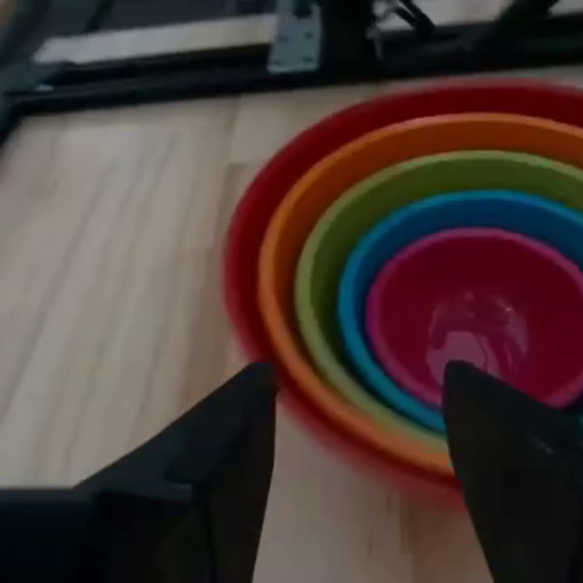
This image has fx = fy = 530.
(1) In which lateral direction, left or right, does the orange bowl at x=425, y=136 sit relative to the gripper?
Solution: right
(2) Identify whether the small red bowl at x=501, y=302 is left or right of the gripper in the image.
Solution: right
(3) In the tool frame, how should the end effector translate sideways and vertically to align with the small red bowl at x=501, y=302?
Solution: right by 8.8 centimeters, down by 4.6 centimeters
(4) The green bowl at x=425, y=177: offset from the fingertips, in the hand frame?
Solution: right by 4.9 centimeters, up by 1.6 centimeters, forward by 21.4 centimeters
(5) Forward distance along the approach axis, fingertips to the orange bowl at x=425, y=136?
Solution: 22.8 centimeters
